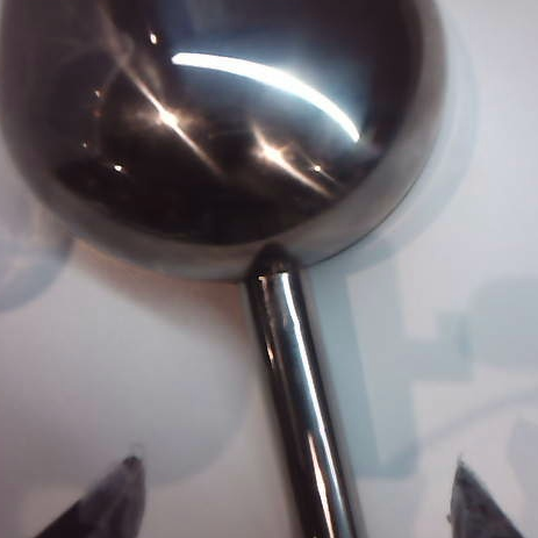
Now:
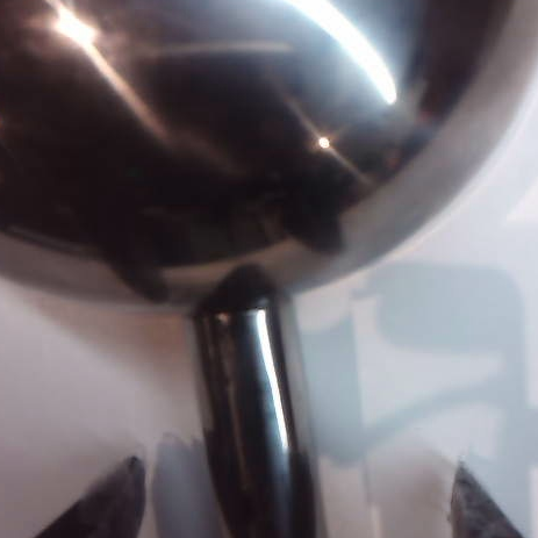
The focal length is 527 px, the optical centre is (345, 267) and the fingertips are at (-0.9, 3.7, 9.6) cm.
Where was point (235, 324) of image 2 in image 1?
[271, 284]
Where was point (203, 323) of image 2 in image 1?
[251, 284]
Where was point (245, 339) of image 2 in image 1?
[281, 296]
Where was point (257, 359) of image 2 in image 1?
[289, 309]
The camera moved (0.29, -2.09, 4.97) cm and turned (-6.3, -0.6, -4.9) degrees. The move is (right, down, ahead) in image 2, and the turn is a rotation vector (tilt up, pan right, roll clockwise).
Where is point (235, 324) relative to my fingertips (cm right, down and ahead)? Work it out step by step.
Same point in image 1: (271, 284)
Lens distortion: small
Without the rotation = (271, 284) rotated by (6.3, 0.6, 4.9) degrees = (278, 220)
Shift in y = 220 - 324 = -104 px
Pixels from centre = 220 - 267 = -47 px
Depth = (focal length · move down - pixels from centre · move ahead) / shift = (527 · (-2.09) - (-47) · 4.97) / (-104) = (-1101.43 - (-233.59)) / (-104) = -867.84 / (-104) = 8.3 cm
Right of the camera = (x - centre x) · depth / focal length = (235 - 345) · 8.3 / 527 = -1.7 cm
Down from the camera = (y - centre y) · depth / focal length = (324 - 267) · 8.3 / 527 = 0.9 cm
Offset = (right, down, depth) - fingertips = (-1.7, 0.9, 8.3) - (-0.9, 3.7, 9.6) = (-0.8, -2.8, -1.3) cm
Between the fingers? no
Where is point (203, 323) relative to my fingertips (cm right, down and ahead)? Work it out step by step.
Same point in image 1: (251, 284)
Lens distortion: small
Without the rotation = (251, 284) rotated by (6.3, 0.6, 4.9) degrees = (258, 218)
Shift in y = 218 - 323 = -105 px
Pixels from centre = 218 - 267 = -49 px
Depth = (focal length · move down - pixels from centre · move ahead) / shift = (527 · (-2.09) - (-49) · 4.97) / (-105) = (-1101.43 - (-243.53)) / (-105) = -857.9 / (-105) = 8.2 cm
Right of the camera = (x - centre x) · depth / focal length = (203 - 345) · 8.2 / 527 = -2.2 cm
Down from the camera = (y - centre y) · depth / focal length = (323 - 267) · 8.2 / 527 = 0.9 cm
Offset = (right, down, depth) - fingertips = (-2.2, 0.9, 8.2) - (-0.9, 3.7, 9.6) = (-1.3, -2.8, -1.4) cm
Between the fingers? no
